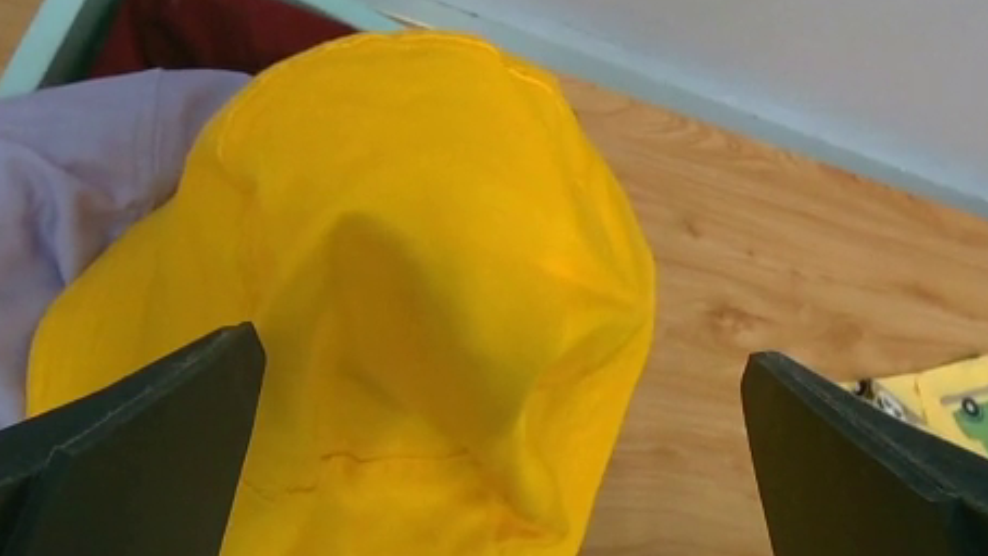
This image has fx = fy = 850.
Would getting the cloth located at (179, 20) to the yellow hat involve moving it closer to the camera or farther from the camera?
Answer:
Closer.
In the picture, is the yellow hat further left or further right than the cloth located at (179, 20)?
Answer:
Right.
To land on the yellow hat, should the cloth located at (179, 20) move up or down on screen?
Answer:
Down.
